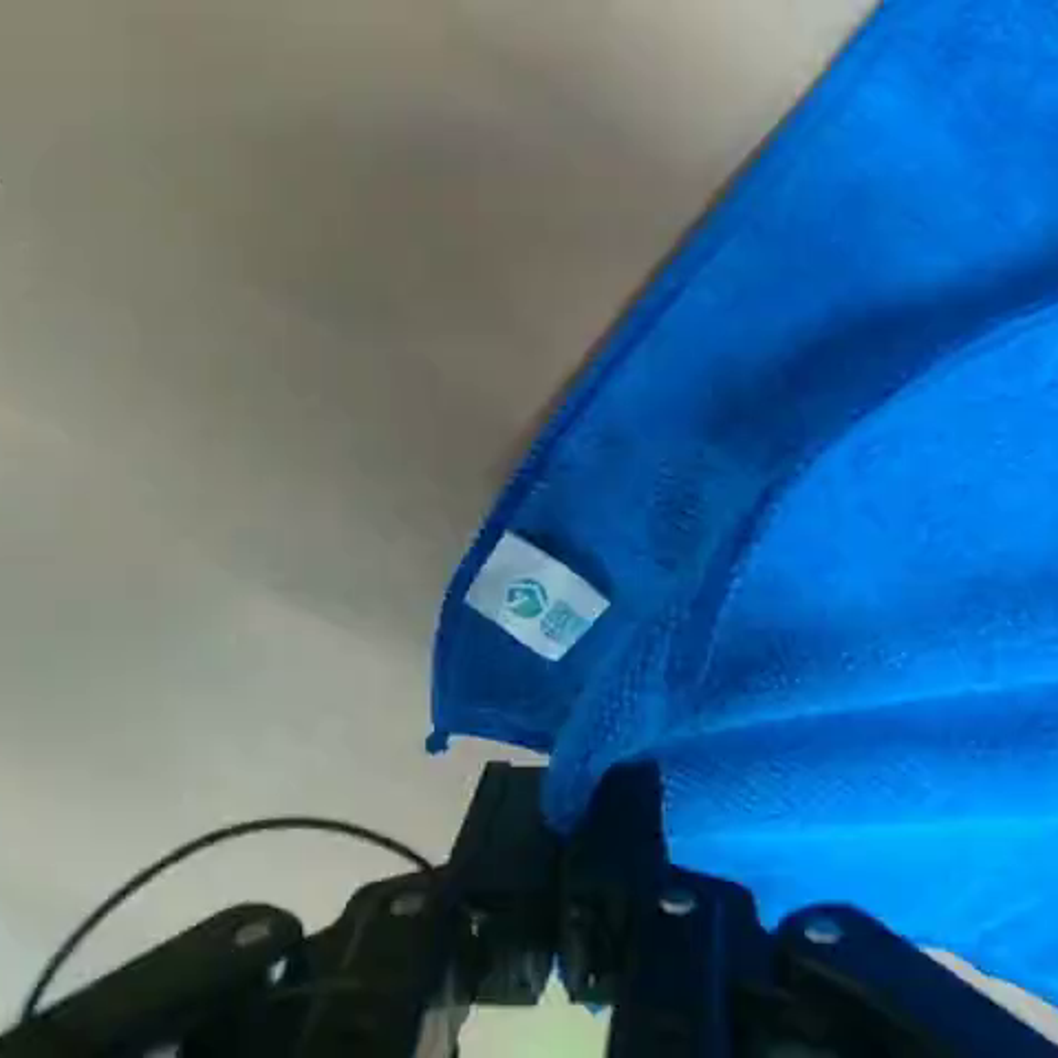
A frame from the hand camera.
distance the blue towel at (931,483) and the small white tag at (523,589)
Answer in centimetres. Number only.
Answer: 9.6
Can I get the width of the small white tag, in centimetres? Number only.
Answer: 3.0
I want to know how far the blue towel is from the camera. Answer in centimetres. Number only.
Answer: 19.0
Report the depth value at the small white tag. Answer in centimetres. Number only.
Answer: 20.3
